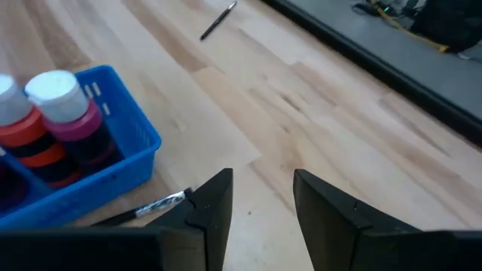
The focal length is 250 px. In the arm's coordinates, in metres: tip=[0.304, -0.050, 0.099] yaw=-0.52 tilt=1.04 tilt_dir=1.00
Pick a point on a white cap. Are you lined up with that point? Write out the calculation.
White cap: at (64, 106)
Where the gripper would land if lowered vertically: (242, 248)
Error right in the picture ~ -0.120 m
Error up in the picture ~ 0.055 m
Picture right, in the arm's axes = (cos(yaw), sin(yaw)) = (cos(-0.52), sin(-0.52)) = (0.868, -0.497)
Picture up, in the arm's axes = (-sin(yaw), cos(yaw)) = (0.497, 0.868)
Move = error right * picture right + error up * picture up = -0.120 * (0.868, -0.497) + 0.055 * (0.497, 0.868) = (-0.077, 0.107) m
New position = tip + move = (0.304, -0.050) + (-0.077, 0.107) = (0.227, 0.057) m
Distance to move = sqrt((-0.077)**2 + 0.107**2) = 0.132 m
Lined up (within 0.02 m)? 0.132 >= 0.02, so no
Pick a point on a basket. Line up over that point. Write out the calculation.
Basket: at (129, 161)
Where the gripper would land if lowered vertically: (242, 248)
Error right in the picture ~ -0.086 m
Error up in the picture ~ 0.040 m
Picture right, in the arm's axes = (cos(yaw), sin(yaw)) = (cos(-0.52), sin(-0.52)) = (0.868, -0.497)
Picture up, in the arm's axes = (-sin(yaw), cos(yaw)) = (0.497, 0.868)
Move = error right * picture right + error up * picture up = -0.086 * (0.868, -0.497) + 0.040 * (0.497, 0.868) = (-0.055, 0.077) m
New position = tip + move = (0.304, -0.050) + (-0.055, 0.077) = (0.249, 0.027) m
Distance to move = sqrt((-0.055)**2 + 0.077**2) = 0.095 m
Lined up before moving (within 0.02 m)? 0.095 >= 0.02, so no
